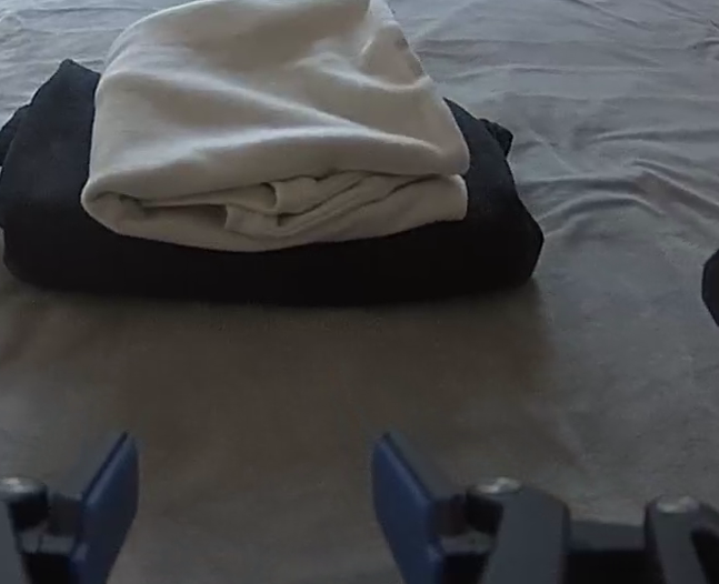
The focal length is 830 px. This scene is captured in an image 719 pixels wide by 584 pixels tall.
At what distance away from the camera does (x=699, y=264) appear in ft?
1.504

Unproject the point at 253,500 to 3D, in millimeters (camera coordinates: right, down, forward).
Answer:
(-39, 79, 306)

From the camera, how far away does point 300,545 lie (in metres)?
0.292

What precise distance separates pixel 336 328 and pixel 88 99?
0.674 ft

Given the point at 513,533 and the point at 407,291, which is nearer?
the point at 513,533

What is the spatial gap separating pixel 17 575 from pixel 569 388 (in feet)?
1.059

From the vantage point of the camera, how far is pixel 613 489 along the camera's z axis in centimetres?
32.7

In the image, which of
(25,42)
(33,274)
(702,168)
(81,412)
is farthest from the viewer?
(25,42)

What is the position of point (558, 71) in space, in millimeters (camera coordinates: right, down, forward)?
(169, -180, 663)

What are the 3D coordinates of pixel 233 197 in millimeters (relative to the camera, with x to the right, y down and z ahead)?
(-55, -42, 363)

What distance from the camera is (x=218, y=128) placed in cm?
38.1

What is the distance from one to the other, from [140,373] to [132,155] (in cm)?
9.7

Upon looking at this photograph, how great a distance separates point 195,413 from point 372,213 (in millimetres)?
122

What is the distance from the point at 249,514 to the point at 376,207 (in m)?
0.154

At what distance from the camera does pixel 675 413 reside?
362 mm

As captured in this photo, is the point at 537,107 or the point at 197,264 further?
the point at 537,107

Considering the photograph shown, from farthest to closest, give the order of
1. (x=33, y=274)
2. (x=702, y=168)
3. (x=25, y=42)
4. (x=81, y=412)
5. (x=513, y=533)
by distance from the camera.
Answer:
(x=25, y=42), (x=702, y=168), (x=33, y=274), (x=81, y=412), (x=513, y=533)

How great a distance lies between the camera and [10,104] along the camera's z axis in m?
0.550

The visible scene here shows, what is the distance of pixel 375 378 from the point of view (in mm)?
363

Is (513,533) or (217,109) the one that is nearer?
(513,533)

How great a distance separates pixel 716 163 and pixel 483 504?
1.746 ft

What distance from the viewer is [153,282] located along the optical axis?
0.383m

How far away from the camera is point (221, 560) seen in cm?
28.4
